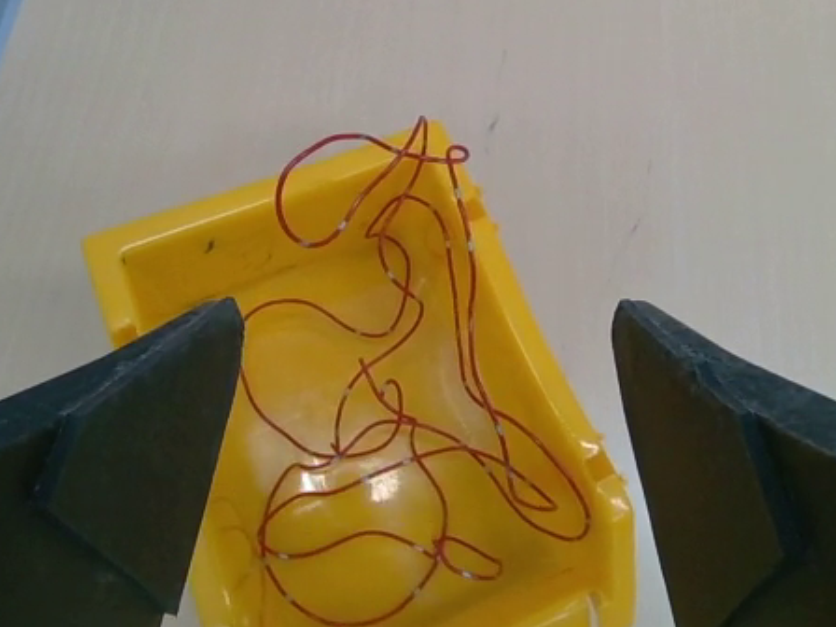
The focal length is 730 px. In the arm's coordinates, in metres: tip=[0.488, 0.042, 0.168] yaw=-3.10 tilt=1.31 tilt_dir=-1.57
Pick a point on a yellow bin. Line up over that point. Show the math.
Yellow bin: pixel (510, 596)
Spot straight below the gripper: (387, 427)
Offset right in the image ≈ 0.044 m
Offset up in the image ≈ -0.059 m
Image right, in the arm's axes = (cos(yaw), sin(yaw)) = (cos(-3.10), sin(-3.10)) = (-0.999, -0.042)
Image up, in the arm's axes = (-sin(yaw), cos(yaw)) = (0.042, -0.999)
Move = offset right × image right + offset up × image up = 0.044 × (-0.999, -0.042) + (-0.059) × (0.042, -0.999) = (-0.046, 0.057) m
Target = tip + move = (0.488, 0.042) + (-0.046, 0.057) = (0.442, 0.099) m
Length of the move = √((-0.046)² + 0.057²) = 0.073 m
Lined up to begin with (within 0.02 m)? 0.073 ≥ 0.02, so no
